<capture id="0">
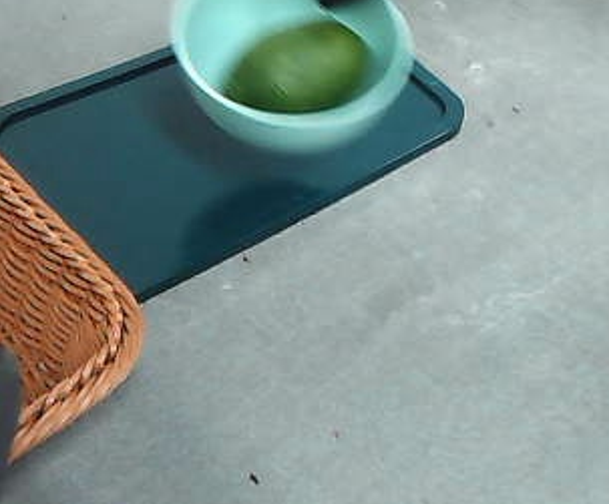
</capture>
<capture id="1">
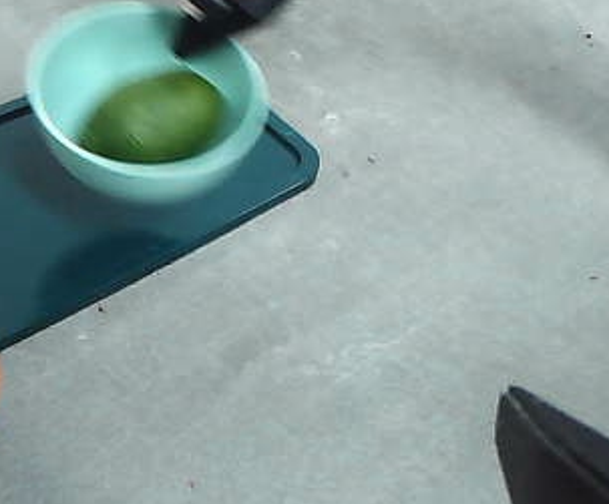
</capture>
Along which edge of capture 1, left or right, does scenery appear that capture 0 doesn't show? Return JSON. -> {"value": "right"}
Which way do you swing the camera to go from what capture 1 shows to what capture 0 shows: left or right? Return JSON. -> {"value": "left"}
